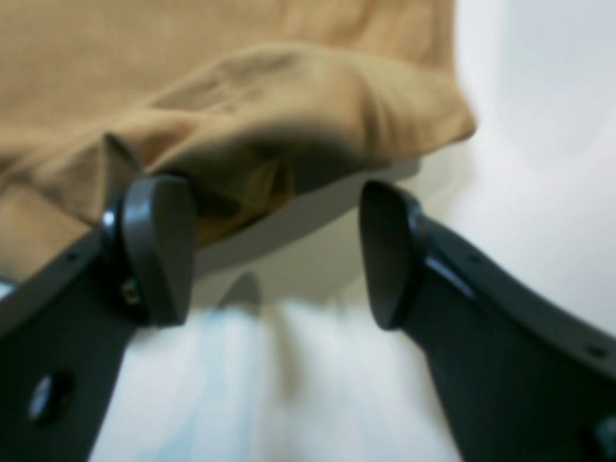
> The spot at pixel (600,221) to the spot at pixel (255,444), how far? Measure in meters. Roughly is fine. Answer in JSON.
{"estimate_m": 0.23}
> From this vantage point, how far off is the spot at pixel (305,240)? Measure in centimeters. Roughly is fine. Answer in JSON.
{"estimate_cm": 18}
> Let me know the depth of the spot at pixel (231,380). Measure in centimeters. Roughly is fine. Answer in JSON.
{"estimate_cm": 17}
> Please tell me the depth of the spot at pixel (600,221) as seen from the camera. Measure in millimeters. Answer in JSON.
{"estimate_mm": 223}
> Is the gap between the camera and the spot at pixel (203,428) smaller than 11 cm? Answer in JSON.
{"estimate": false}
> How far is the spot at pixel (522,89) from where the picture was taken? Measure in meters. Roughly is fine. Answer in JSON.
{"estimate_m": 0.21}
